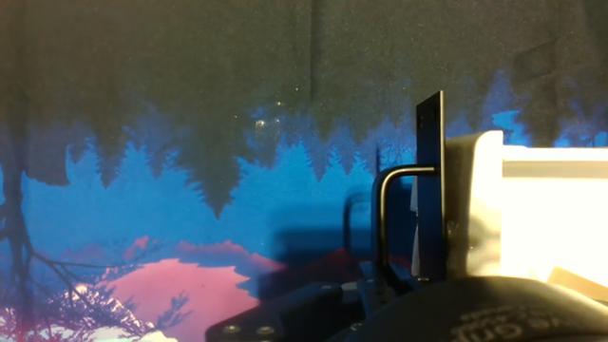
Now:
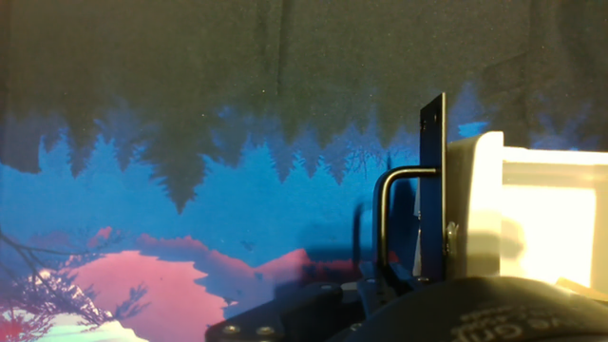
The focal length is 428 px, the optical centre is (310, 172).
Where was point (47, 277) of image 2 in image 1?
[84, 292]
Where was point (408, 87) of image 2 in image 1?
[442, 78]
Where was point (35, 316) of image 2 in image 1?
[74, 332]
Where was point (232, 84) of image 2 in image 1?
[263, 83]
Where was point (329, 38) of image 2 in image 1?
[360, 31]
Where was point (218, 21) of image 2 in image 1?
[246, 18]
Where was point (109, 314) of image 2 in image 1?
[151, 325]
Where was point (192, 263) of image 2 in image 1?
[233, 268]
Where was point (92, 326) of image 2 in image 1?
[134, 338]
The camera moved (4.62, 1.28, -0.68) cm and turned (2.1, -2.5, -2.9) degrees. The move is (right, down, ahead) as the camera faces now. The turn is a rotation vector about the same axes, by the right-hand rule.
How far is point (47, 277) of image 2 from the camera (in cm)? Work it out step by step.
In image 1: (84, 292)
Lens distortion: small
Corrected for the turn = (84, 292) rotated by (-2.1, 2.5, 2.9) degrees = (99, 295)
Shift in x = 99 - 47 = 52 px
Pixels from centre = 99 - 310 = -211 px
Depth = (focal length * move right - pixels from centre * move ahead) / shift = (428 * 4.62 - (-211) * (-0.68)) / 52 = (1977.36 - 143.48) / 52 = 1833.88 / 52 = 35.3 cm
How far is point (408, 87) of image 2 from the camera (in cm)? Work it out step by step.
In image 1: (442, 78)
Lens distortion: small
Corrected for the turn = (442, 78) rotated by (-2.1, 2.5, 2.9) degrees = (466, 100)
Shift in x = 466 - 408 = 58 px
Pixels from centre = 466 - 310 = 156 px
Depth = (focal length * move right - pixels from centre * move ahead) / shift = (428 * 4.62 - 156 * (-0.68)) / 58 = (1977.36 - (-106.08)) / 58 = 2083.44 / 58 = 35.9 cm
